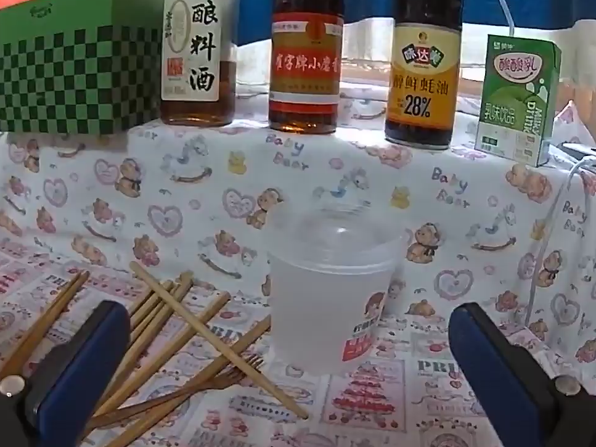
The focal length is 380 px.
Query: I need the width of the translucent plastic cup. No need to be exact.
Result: 7 centimeters.
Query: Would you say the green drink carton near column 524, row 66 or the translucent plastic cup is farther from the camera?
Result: The green drink carton.
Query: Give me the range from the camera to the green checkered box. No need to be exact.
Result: 27 centimeters.
